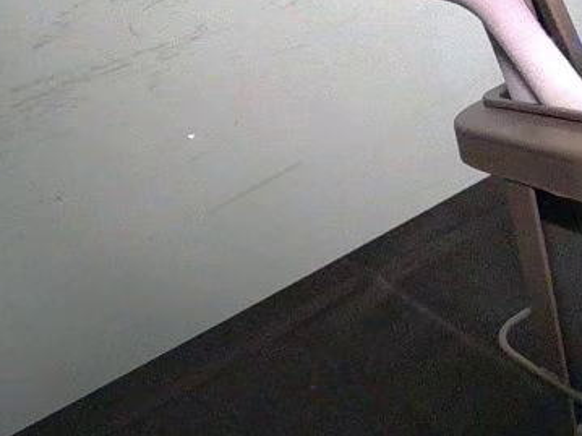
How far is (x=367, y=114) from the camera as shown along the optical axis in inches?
31.23

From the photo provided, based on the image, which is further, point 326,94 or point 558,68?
point 326,94

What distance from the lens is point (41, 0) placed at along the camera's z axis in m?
0.595

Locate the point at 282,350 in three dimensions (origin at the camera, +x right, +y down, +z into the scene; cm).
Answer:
(-0.7, 10.4, 50.4)

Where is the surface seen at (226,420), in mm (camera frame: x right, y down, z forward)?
(-47, 147, 460)

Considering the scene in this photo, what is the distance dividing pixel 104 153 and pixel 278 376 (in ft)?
1.054

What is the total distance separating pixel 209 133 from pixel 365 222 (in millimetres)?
245

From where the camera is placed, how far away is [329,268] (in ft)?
1.882

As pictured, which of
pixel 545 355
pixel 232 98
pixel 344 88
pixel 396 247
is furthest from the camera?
pixel 344 88

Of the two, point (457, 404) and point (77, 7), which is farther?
point (77, 7)

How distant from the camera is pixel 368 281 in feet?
1.795

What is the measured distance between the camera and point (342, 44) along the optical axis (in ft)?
2.471

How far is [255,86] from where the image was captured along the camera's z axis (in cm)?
71.8

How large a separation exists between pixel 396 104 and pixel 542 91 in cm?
58.2

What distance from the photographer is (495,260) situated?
0.536m

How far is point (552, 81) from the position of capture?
0.765ft

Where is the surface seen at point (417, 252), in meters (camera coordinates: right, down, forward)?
(0.107, 0.029, 0.565)

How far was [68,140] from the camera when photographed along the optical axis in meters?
0.642

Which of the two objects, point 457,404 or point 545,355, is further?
point 457,404

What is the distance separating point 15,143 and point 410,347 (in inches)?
16.79

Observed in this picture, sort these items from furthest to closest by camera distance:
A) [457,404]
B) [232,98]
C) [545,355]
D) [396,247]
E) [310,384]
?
1. [232,98]
2. [396,247]
3. [310,384]
4. [457,404]
5. [545,355]

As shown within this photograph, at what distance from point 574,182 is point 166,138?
526mm

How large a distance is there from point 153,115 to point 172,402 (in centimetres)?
32.1
